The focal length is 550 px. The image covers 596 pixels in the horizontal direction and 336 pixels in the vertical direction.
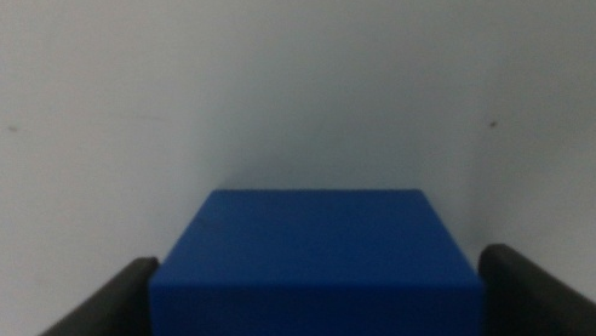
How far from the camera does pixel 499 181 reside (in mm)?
137

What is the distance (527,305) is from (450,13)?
7.0cm

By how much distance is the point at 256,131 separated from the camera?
0.134 m

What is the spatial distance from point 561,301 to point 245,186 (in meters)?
0.075

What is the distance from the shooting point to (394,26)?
130mm

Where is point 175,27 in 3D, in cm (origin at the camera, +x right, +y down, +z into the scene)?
(-2.9, -3.3, 13.0)

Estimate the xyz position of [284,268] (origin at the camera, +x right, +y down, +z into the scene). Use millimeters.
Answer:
(-2, 17, 96)

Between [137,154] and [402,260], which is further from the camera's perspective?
[137,154]

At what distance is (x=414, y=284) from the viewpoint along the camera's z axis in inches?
3.60

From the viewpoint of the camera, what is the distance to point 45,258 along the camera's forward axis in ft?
0.463

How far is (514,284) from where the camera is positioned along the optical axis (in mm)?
99

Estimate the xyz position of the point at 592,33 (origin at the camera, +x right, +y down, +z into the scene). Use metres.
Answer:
(0.071, -0.032, 0.131)

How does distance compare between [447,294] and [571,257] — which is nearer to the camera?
[447,294]

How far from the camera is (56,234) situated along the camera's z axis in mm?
140

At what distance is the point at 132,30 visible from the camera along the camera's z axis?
130mm

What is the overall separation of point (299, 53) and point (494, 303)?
0.070 m

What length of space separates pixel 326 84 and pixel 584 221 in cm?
7.3

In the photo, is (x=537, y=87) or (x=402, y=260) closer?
(x=402, y=260)

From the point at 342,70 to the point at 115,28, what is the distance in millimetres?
55

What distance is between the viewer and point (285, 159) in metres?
0.136
